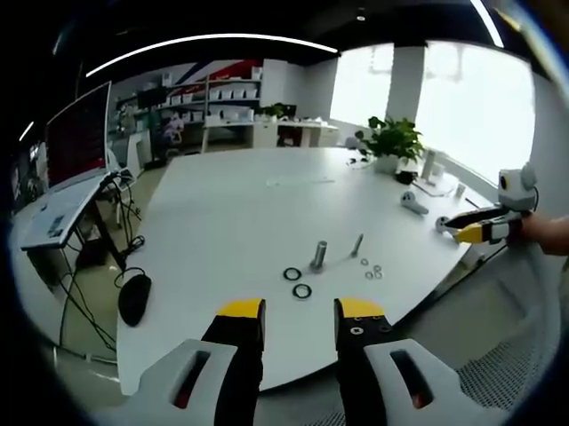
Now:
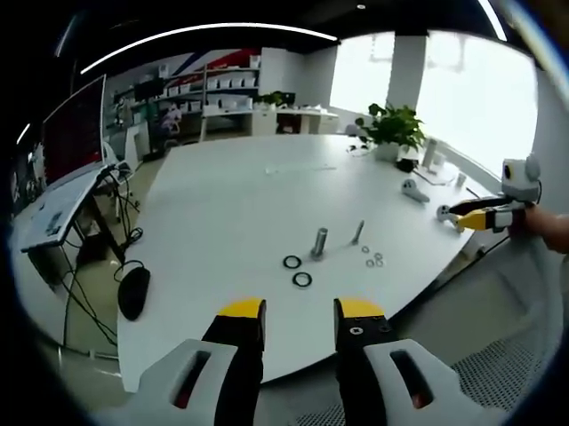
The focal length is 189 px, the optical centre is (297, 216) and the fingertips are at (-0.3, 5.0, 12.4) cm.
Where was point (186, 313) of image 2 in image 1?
[186, 321]
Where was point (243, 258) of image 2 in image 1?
[243, 269]
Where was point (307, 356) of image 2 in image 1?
[307, 364]
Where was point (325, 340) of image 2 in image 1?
[326, 346]
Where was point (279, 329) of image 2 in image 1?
[279, 337]
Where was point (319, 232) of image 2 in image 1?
[319, 245]
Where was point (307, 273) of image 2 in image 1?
[306, 285]
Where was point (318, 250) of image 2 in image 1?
[318, 263]
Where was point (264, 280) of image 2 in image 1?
[264, 290]
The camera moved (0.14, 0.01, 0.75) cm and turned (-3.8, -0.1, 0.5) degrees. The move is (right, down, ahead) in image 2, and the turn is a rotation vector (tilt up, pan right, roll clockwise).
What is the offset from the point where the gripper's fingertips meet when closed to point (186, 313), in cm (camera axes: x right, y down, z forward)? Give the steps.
Match in image 1: (186, 321)
Lens distortion: too large to triangulate
Depth by eye: about 24.5 cm
Right of the camera: about -18.7 cm
Down from the camera: about 16.2 cm
Offset = (right, down, depth) - fingertips = (-18.7, 16.2, 24.5) - (-0.3, 5.0, 12.4) = (-18.4, 11.2, 12.1) cm
Would the fingertips close on that exact spot? no
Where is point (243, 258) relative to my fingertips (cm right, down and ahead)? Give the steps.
Match in image 1: (243, 269)
Lens distortion: small
Without the rotation = (243, 269) rotated by (3.8, 0.1, -0.5) degrees = (245, 256)
Parallax in x = 245 - 243 = 2 px, too small to triangulate
Depth by eye: about 36.0 cm
Right of the camera: about -10.9 cm
Down from the camera: about 8.4 cm
Offset = (right, down, depth) - fingertips = (-10.9, 8.4, 36.0) - (-0.3, 5.0, 12.4) = (-10.6, 3.4, 23.6) cm
Would the fingertips close on that exact spot? no
